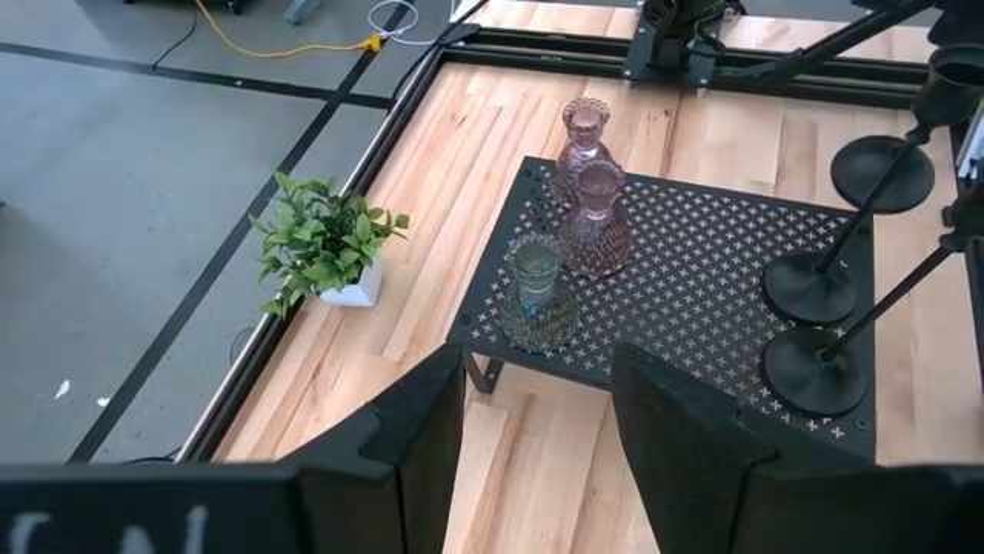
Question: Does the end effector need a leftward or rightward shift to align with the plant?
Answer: left

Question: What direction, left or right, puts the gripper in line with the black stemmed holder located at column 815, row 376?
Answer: right

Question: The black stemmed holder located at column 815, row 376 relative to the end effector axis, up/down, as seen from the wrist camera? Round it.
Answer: 13 cm down

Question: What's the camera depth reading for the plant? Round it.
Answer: 51 cm

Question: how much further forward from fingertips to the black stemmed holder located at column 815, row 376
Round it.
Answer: 22 cm

